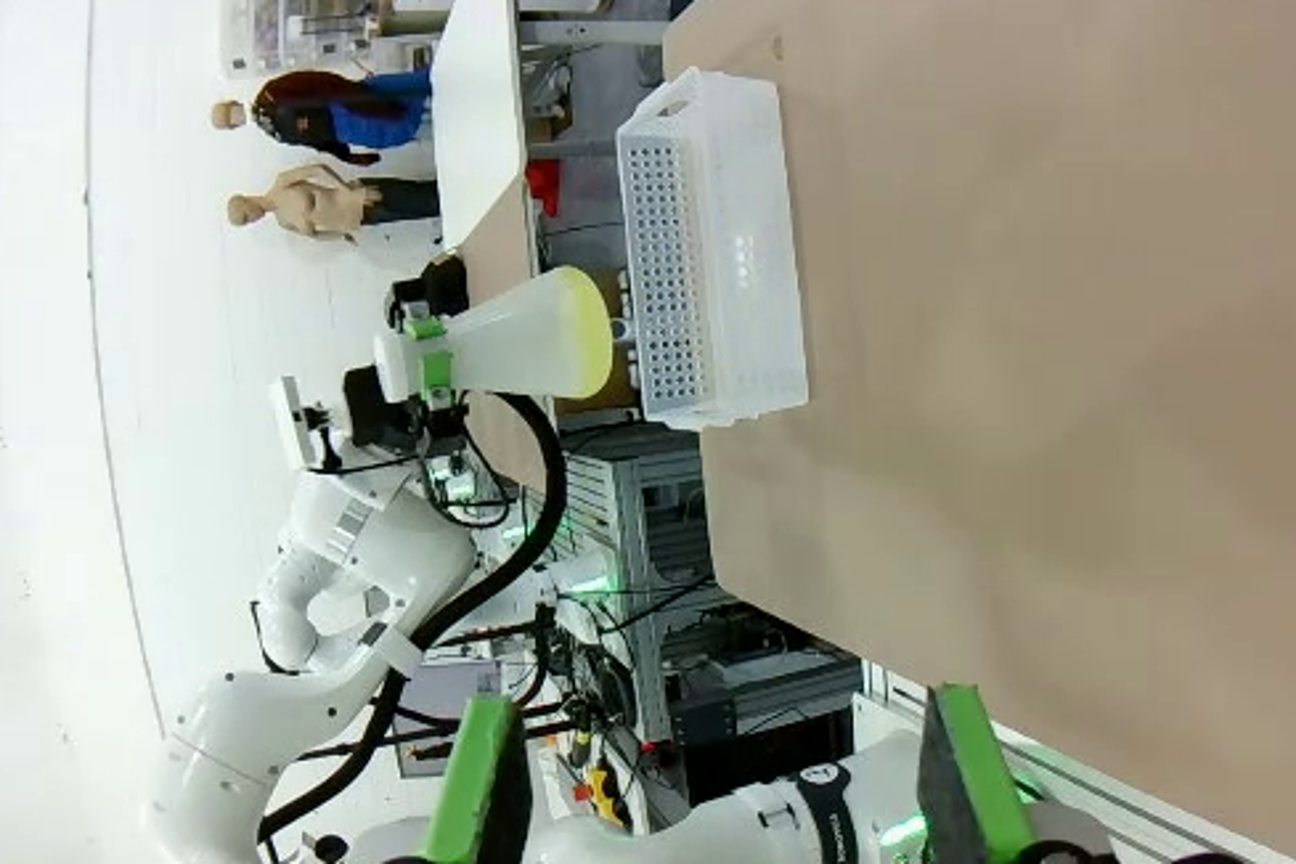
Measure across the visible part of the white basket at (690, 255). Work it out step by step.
Actual span ≈ 28.3 cm
Opposite edges: (694, 69), (726, 423)
Apparent span = sqrt((726 - 694)^2 + (423 - 69)^2) = 355 px
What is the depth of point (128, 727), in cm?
348.7
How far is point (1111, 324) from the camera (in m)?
0.46
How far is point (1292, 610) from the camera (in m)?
0.37
